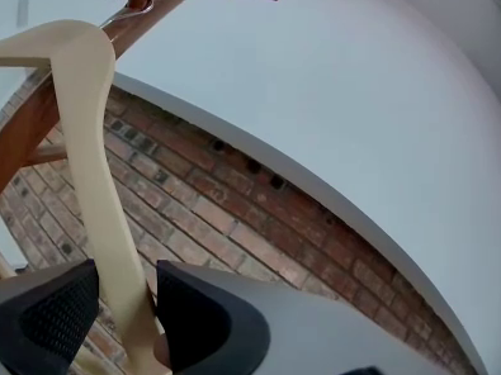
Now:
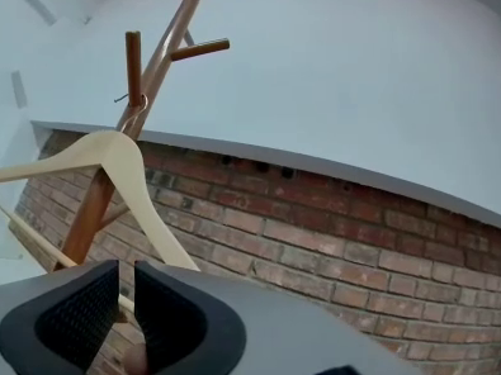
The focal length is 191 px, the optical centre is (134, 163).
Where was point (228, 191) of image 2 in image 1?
[209, 179]
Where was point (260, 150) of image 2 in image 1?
[260, 145]
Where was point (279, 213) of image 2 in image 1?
[253, 220]
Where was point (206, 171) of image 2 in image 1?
[192, 149]
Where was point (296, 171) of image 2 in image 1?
[286, 183]
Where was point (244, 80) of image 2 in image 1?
[268, 66]
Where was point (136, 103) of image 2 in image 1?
[136, 5]
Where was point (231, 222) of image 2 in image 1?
[200, 211]
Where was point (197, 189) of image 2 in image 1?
[176, 165]
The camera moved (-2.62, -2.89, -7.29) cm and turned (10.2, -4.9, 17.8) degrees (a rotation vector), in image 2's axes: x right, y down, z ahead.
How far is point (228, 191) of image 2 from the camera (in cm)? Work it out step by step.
In image 1: (209, 179)
Lens distortion: too large to triangulate
Depth by eye ≈ 53.9 cm
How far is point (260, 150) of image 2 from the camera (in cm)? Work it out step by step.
In image 1: (260, 145)
Lens distortion: too large to triangulate
Depth by eye ≈ 42.6 cm
